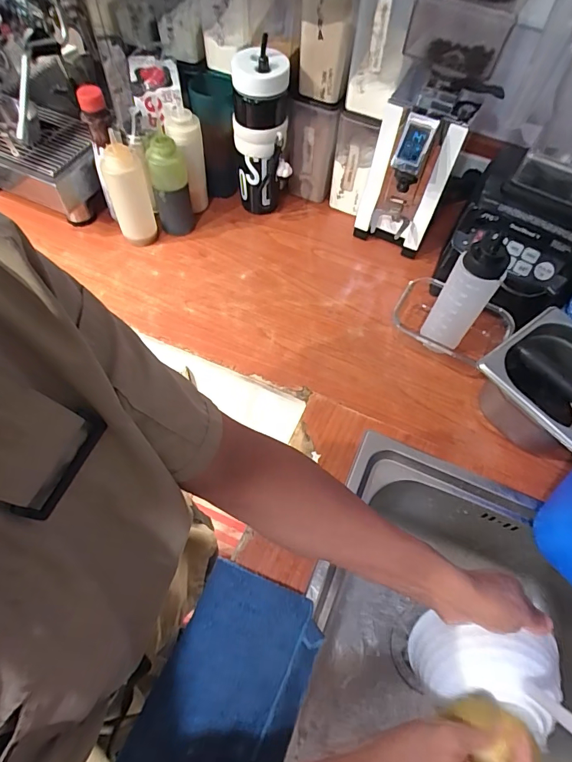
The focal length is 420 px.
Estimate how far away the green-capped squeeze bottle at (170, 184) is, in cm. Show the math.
Endpoints: (159, 132), (180, 236)
Physical size ≈ 17.9 cm
Size in the image = √((180 - 159)² + (236 - 132)²) = 106 px
Depth = focal length × physical size / size in the image = 420 × 17.9 / 106 = 70.9 cm
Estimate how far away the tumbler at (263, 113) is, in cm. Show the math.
Endpoints: (264, 33), (264, 214)
Physical size ≈ 30.9 cm
Size in the image = 214 - 33 = 181 px
Depth = focal length × physical size / size in the image = 420 × 30.9 / 181 = 71.7 cm
